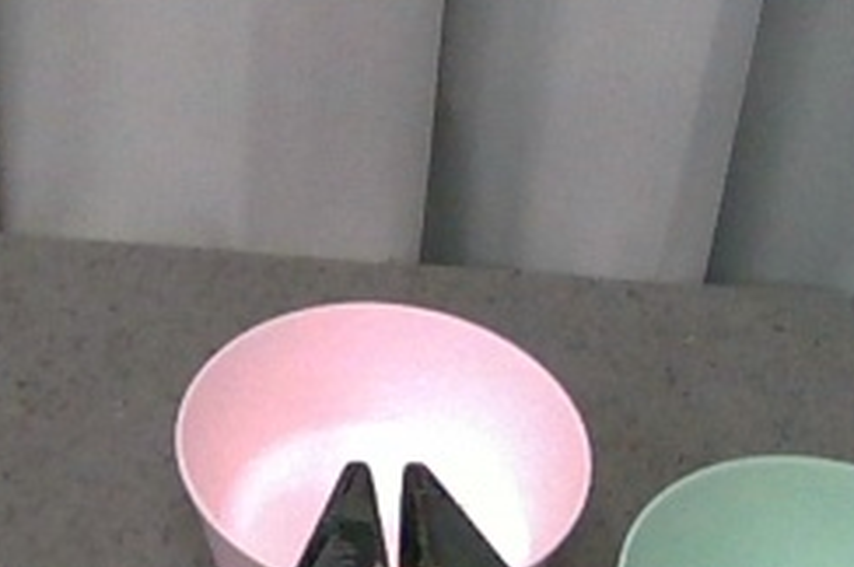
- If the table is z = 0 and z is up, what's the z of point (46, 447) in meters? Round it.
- 0.00 m
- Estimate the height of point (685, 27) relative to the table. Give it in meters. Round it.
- 0.12 m
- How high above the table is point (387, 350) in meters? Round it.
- 0.04 m
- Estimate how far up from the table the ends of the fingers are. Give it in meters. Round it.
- 0.25 m
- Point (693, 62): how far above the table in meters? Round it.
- 0.10 m
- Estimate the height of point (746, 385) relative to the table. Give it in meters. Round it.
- 0.00 m
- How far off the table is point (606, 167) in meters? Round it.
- 0.05 m
